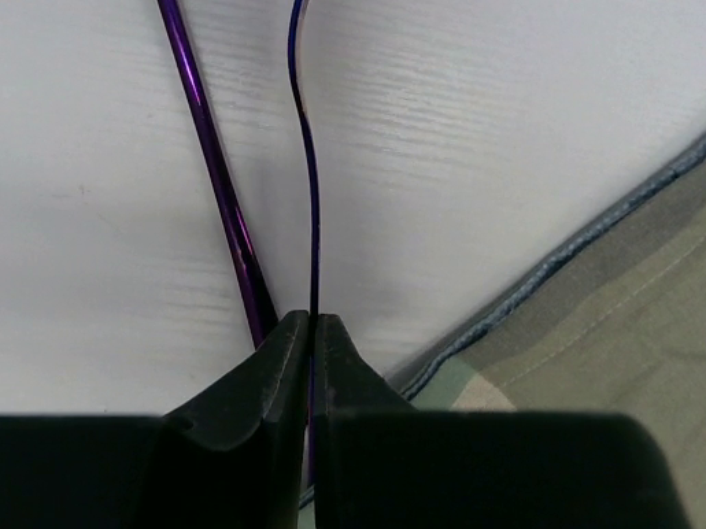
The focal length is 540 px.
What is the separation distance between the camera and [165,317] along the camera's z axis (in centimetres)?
15.8

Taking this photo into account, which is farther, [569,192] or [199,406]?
[569,192]

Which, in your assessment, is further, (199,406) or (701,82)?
(701,82)

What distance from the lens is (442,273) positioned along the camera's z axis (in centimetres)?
15.9

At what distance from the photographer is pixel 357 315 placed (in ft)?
0.53

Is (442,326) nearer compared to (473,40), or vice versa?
(473,40)

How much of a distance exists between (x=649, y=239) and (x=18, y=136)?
0.590 feet

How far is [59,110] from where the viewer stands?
0.14 m

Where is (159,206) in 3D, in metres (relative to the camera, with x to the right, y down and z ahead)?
(-0.054, -0.016, 0.149)

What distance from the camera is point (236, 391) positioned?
0.09m

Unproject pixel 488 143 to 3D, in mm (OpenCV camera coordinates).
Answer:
(37, -33, 148)

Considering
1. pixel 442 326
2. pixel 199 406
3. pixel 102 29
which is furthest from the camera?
pixel 442 326

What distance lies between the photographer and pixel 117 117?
0.14m

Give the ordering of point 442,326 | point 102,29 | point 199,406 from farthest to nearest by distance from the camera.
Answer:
point 442,326, point 102,29, point 199,406

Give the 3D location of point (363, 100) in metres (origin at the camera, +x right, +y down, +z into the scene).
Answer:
(0.003, -0.044, 0.143)

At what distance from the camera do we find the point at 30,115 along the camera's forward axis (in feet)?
0.46

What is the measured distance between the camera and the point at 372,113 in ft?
0.47

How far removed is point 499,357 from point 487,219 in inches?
1.73

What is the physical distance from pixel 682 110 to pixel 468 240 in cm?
6.8

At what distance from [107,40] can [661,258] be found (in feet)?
0.55

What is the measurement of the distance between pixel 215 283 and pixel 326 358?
63mm

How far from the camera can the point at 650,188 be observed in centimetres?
15.5

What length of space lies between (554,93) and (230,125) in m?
0.09
